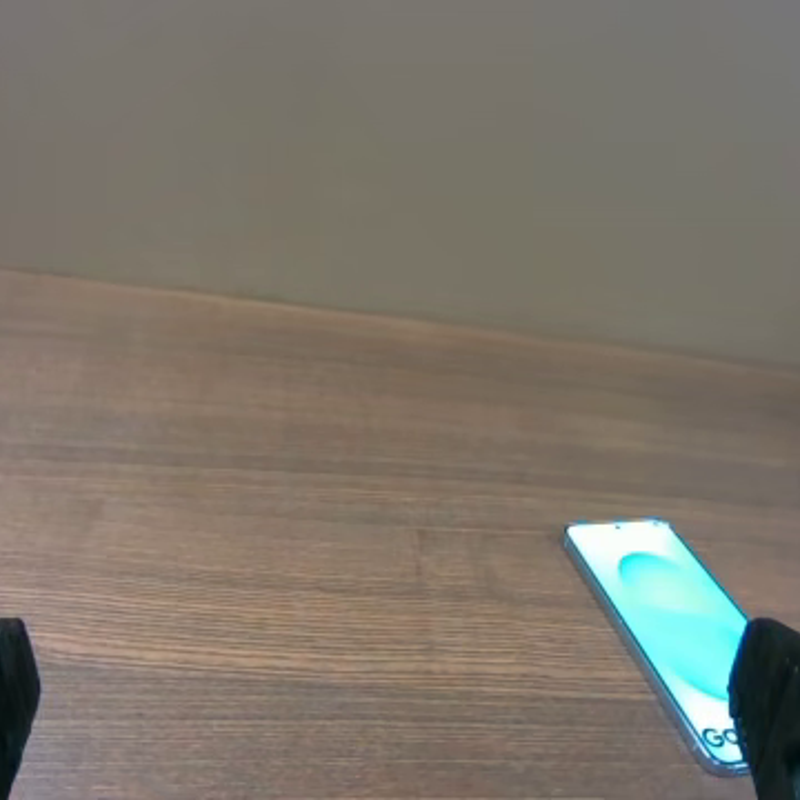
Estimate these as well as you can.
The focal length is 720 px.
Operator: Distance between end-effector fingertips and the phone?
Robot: The fingertips are 30.6 centimeters from the phone.
